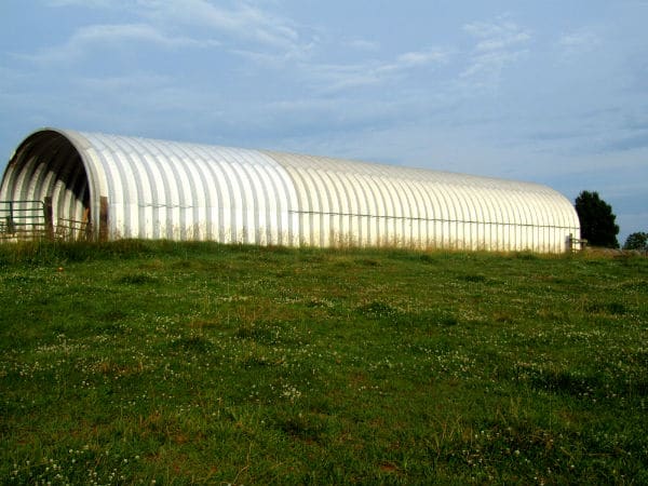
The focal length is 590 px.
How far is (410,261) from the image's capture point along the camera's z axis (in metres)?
30.4

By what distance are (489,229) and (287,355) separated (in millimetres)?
43839

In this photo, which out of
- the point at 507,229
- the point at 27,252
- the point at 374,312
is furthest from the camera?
the point at 507,229

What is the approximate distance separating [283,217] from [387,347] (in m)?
26.6

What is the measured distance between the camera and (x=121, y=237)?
101ft

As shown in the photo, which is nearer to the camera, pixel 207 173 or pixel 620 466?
pixel 620 466

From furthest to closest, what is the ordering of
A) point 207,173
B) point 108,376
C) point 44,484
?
1. point 207,173
2. point 108,376
3. point 44,484

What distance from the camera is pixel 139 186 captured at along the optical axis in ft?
105

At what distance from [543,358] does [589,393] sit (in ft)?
5.97

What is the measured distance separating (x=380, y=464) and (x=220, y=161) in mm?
33568

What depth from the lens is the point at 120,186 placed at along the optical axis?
3125cm

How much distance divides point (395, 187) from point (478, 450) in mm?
40838

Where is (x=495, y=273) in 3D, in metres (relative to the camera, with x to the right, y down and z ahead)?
(7.65, 1.38, 26.16)

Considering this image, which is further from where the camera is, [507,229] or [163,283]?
[507,229]

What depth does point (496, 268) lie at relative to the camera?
29.3 metres

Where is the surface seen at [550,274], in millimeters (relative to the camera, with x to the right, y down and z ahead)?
(10169, 1432, 26297)

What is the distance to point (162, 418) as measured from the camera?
7.53 meters

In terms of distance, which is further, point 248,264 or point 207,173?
point 207,173

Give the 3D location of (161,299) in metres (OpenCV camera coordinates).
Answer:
(-4.30, 1.50, 15.47)

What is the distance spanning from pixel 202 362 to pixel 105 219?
22.3 meters

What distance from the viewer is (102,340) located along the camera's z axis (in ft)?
37.5

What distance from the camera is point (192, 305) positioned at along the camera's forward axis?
14.9 metres

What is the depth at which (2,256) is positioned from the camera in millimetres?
22047
